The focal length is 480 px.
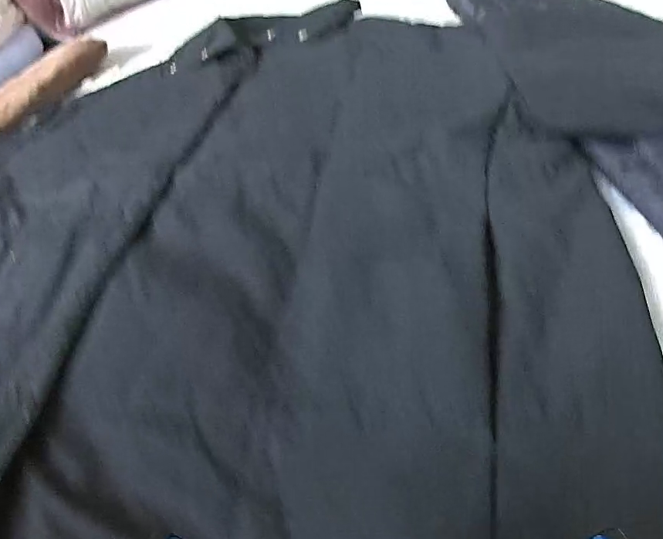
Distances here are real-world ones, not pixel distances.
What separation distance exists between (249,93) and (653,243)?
37.1cm

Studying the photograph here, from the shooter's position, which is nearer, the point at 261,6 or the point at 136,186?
the point at 136,186

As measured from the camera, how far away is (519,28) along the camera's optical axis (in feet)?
1.460

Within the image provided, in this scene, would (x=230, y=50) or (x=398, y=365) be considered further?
(x=230, y=50)

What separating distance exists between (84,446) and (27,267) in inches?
7.41

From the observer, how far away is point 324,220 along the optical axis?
28.9cm

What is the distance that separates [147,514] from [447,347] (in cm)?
15.3

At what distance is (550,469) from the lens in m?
0.158

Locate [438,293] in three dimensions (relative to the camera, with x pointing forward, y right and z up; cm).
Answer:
(22.9, 5.2, -1.1)

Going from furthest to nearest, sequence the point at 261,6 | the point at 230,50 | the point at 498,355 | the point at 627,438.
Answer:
the point at 261,6 > the point at 230,50 > the point at 498,355 > the point at 627,438

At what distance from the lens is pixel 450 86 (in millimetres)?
376

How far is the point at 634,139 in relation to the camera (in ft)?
0.895

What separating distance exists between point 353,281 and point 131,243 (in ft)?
0.549

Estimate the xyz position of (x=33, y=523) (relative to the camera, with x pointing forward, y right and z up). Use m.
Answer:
(0.177, -0.153, -0.111)

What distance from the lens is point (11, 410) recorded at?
8.93 inches

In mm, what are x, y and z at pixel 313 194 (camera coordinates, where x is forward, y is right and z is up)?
(313, -12, 50)

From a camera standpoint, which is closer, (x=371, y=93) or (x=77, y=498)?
(x=77, y=498)

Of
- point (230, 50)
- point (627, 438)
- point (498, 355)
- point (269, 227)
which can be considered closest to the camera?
point (627, 438)

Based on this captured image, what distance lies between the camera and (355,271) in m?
0.252

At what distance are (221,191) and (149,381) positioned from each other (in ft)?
0.512

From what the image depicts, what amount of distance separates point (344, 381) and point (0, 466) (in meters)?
0.198

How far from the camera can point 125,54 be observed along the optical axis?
2.520 feet

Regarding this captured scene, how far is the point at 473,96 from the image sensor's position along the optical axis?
0.360 metres
